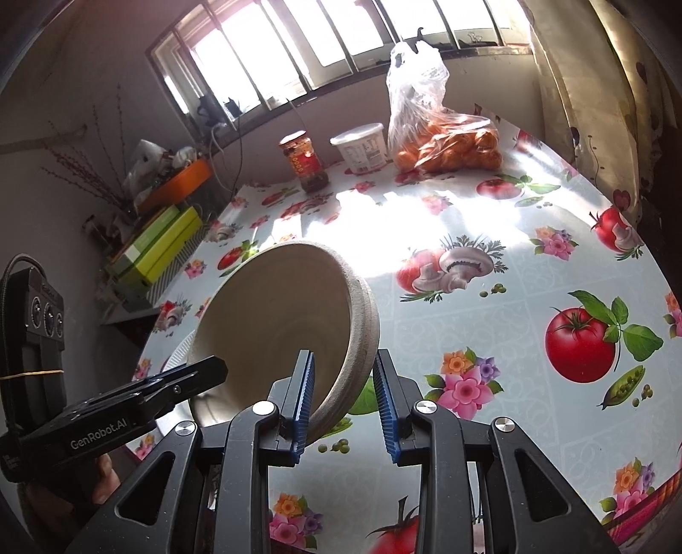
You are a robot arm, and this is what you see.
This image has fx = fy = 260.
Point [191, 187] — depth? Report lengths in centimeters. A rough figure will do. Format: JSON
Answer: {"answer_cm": 68}
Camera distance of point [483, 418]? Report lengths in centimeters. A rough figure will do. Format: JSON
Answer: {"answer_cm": 14}
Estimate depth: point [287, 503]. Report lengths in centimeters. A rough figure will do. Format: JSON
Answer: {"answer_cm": 15}
